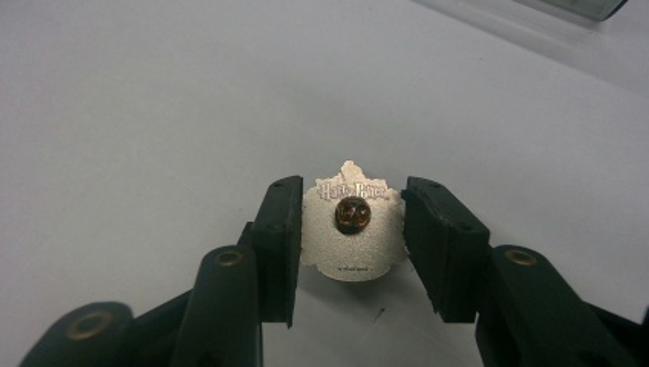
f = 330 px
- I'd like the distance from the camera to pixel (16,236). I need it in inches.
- Somewhere near 5.2 in.
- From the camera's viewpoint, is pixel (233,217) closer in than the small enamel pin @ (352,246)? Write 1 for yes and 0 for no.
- 0
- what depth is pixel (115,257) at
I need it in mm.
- Depth: 126 mm.
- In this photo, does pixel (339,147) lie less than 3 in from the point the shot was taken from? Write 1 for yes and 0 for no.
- 0
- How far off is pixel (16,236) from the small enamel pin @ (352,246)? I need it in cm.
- Approximately 13.6 cm.
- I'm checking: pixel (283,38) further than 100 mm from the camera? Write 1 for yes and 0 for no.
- 1
